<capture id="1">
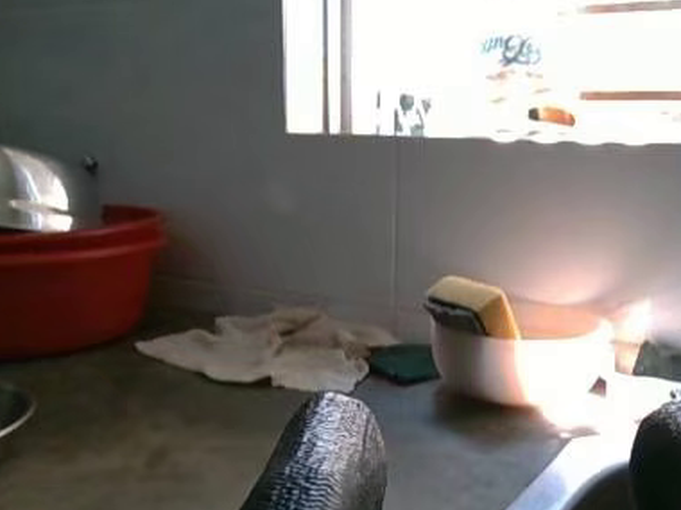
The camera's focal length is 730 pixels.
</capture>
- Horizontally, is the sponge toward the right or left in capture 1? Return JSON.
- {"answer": "right"}
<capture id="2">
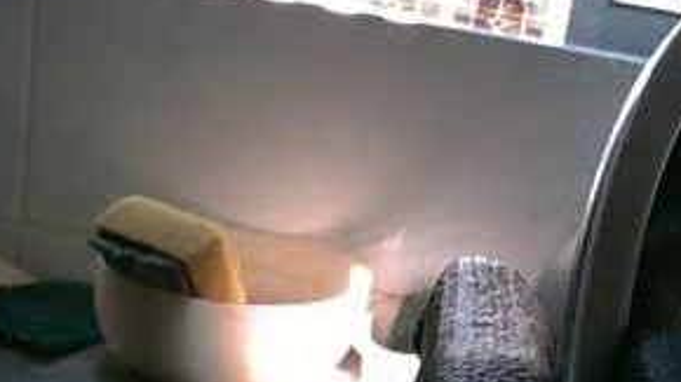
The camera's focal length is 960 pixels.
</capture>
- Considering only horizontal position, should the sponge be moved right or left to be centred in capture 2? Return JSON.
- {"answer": "right"}
